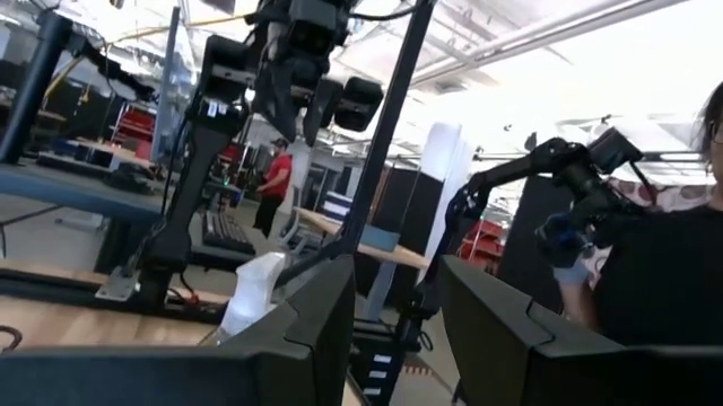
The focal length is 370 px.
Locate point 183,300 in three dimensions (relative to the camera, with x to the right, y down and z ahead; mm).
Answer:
(-373, 194, 749)

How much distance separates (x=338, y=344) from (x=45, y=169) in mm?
1287

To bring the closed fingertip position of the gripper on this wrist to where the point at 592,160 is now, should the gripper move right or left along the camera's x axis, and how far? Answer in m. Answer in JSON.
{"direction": "right", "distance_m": 0.432}

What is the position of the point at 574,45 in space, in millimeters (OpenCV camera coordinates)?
(2127, -1634, 3674)

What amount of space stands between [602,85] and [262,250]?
441.3cm

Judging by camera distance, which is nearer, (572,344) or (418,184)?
(572,344)

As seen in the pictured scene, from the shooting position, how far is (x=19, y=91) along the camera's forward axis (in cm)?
90.6

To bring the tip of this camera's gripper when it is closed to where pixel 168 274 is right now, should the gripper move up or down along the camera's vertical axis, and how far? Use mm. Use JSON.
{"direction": "down", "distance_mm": 114}

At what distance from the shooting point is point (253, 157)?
4694mm

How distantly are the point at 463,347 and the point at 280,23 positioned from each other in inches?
15.82

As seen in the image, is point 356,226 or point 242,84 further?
point 356,226

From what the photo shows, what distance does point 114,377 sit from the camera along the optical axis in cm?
3.6

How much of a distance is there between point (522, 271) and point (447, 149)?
2.754m

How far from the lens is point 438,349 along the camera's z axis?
3.848m

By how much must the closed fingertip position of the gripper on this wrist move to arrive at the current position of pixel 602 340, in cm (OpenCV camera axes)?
(3.0, 0.4, -4.8)

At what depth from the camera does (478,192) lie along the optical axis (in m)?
0.896

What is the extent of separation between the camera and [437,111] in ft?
17.096

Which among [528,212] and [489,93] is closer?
[528,212]

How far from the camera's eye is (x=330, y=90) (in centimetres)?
37.4

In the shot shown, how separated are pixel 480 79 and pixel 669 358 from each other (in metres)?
5.512

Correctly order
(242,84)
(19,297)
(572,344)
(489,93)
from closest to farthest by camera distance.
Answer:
(572,344) < (242,84) < (19,297) < (489,93)

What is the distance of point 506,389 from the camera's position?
66mm

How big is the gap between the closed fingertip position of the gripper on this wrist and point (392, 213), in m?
4.129

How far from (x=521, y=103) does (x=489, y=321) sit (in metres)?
5.723

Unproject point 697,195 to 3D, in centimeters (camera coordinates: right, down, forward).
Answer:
(172.4, -5.6, 187.4)

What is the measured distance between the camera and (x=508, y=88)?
200.33 inches

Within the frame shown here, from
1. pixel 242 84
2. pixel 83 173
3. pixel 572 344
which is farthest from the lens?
pixel 83 173
